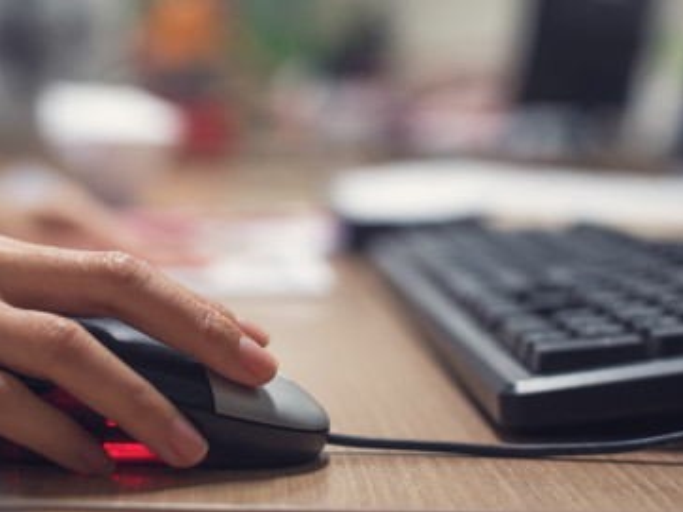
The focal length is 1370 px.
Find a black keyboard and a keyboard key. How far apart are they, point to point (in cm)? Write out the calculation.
Black keyboard: pixel (565, 318), depth ~ 48.1 cm
Keyboard key: pixel (583, 354), depth ~ 44.8 cm
Difference across the image ~ 1.1 cm
Depth difference = 48.1 - 44.8 = 3.3 cm
Distance = sqrt(difference across the image**2 + depth difference**2) = sqrt(1.1**2 + 3.3**2) = 3.5 cm
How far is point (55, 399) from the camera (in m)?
0.41
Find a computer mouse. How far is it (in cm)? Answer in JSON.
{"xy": [195, 395], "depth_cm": 40.5}
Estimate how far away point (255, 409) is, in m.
0.41
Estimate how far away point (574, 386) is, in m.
0.44
